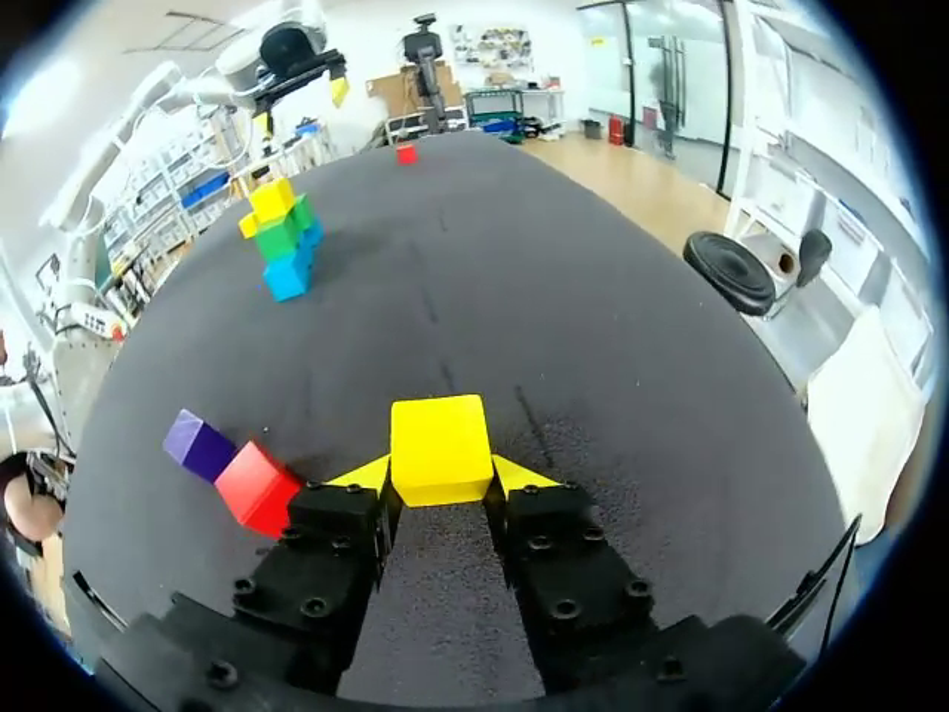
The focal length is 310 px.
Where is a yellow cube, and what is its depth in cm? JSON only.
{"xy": [439, 466], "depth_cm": 9.3}
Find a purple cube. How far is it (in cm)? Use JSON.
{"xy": [199, 448], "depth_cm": 11.9}
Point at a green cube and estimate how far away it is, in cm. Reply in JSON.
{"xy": [278, 238], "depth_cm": 22.0}
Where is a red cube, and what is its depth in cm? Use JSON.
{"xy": [255, 485], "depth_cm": 9.9}
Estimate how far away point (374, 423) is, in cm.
14.9
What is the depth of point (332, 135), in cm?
320.8
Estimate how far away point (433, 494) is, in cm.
9.5
